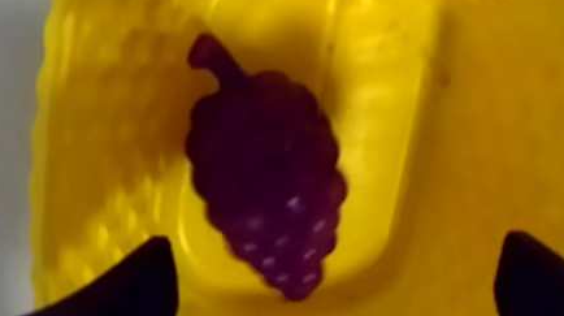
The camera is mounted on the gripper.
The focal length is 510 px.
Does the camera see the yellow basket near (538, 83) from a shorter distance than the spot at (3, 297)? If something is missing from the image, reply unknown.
Yep
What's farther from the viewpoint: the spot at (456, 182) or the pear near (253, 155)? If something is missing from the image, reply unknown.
unknown
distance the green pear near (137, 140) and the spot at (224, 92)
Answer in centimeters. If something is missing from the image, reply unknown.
unknown
